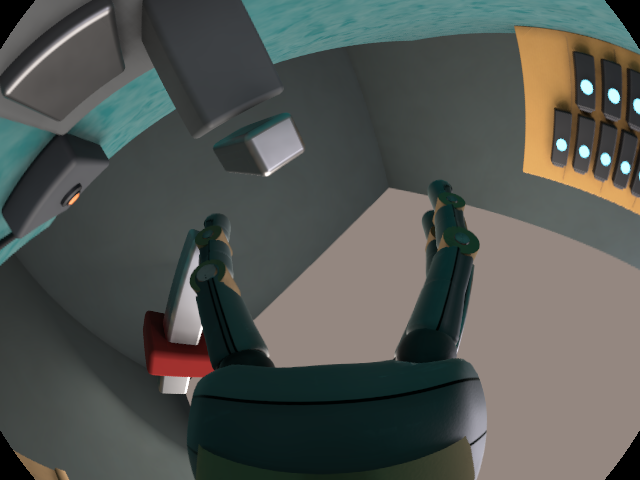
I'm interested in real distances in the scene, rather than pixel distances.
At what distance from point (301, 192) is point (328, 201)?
0.361 m

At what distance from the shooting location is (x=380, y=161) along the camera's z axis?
2.646 meters

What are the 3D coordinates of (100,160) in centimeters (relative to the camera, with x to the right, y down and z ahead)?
(-29.6, -10.7, 18.5)

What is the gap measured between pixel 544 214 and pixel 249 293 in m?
2.986

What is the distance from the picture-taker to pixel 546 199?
4.244 ft

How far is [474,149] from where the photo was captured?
5.419 feet

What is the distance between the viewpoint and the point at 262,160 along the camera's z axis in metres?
0.099

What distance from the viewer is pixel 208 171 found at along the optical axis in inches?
56.58

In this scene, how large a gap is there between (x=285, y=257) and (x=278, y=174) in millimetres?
788

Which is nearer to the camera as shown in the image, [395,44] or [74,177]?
[74,177]

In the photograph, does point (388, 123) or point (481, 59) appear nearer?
point (481, 59)

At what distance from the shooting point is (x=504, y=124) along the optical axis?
1256 millimetres

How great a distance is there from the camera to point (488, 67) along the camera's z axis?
40.20 inches

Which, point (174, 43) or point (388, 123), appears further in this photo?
point (388, 123)

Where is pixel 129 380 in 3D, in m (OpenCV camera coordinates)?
(-1.513, 1.116, 1.067)

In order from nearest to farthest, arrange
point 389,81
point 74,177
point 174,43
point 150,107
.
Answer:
point 174,43, point 74,177, point 150,107, point 389,81

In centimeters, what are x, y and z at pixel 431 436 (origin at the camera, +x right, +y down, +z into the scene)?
(1.8, 3.3, 2.4)

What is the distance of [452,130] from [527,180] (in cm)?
87.1

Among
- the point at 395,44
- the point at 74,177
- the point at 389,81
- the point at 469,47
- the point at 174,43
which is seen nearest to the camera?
the point at 174,43

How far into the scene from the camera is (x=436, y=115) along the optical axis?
1715 millimetres

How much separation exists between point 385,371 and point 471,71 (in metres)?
2.162

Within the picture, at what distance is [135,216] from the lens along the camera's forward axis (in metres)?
1.166

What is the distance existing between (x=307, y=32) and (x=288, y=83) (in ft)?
5.240
